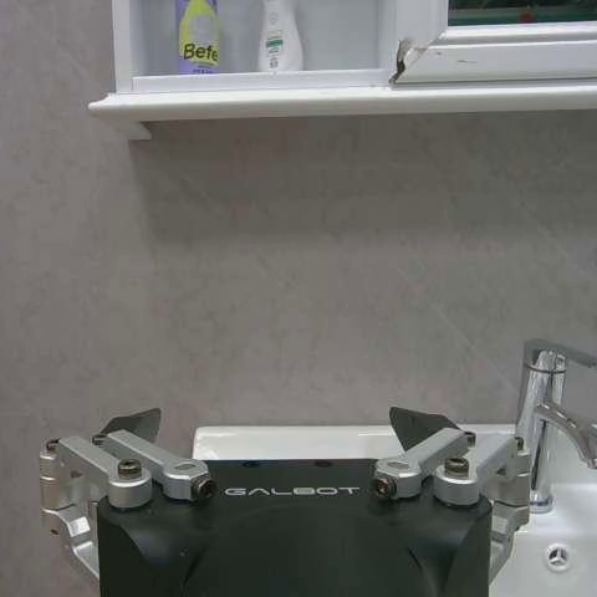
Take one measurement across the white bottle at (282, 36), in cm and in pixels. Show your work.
Actual size: about 3.7 cm
Edge pixels: (263, 36), (299, 36)
Apparent size = 299 - 263 = 36 px
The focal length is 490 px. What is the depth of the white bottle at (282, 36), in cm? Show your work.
Distance = focal length * actual size / apparent size = 490 * 3.7 / 36 = 50.4 cm
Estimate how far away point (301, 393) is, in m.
0.622
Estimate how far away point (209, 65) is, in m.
0.499
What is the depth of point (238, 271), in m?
0.604
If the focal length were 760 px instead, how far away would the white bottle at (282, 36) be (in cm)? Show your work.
Distance = focal length * actual size / apparent size = 760 * 3.7 / 36 = 78.1 cm
